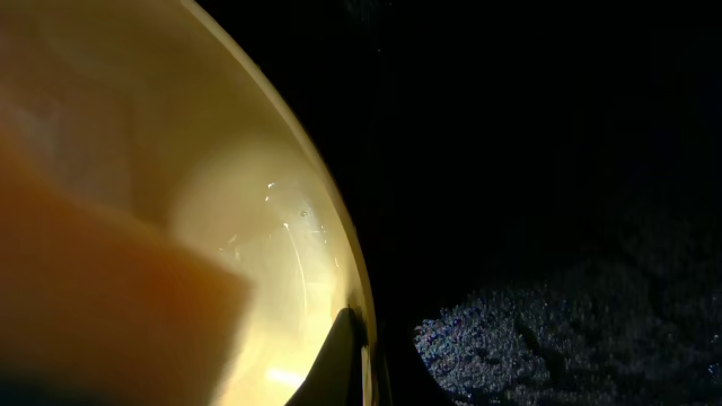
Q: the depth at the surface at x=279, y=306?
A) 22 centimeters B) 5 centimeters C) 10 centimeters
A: C) 10 centimeters
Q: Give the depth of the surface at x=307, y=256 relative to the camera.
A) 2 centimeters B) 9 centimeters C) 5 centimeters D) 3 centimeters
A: B) 9 centimeters
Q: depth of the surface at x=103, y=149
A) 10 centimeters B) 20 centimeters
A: A) 10 centimeters
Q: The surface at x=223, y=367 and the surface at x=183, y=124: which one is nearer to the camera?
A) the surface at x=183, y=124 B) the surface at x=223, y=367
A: A) the surface at x=183, y=124
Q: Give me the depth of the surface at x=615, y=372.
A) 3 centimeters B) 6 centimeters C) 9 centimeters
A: C) 9 centimeters
